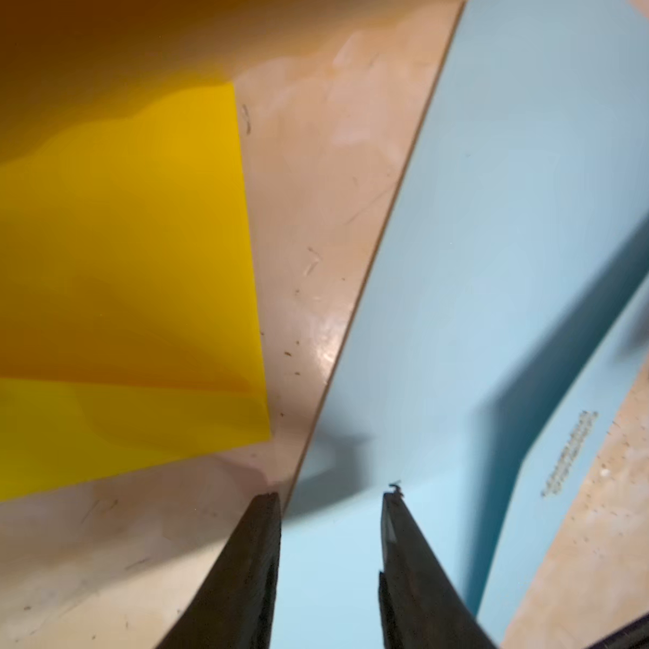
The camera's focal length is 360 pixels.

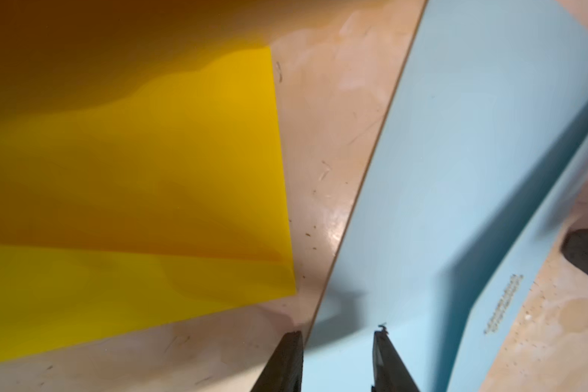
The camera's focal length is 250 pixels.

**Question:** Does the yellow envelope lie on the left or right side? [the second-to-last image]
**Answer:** left

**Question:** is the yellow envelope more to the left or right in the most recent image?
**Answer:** left

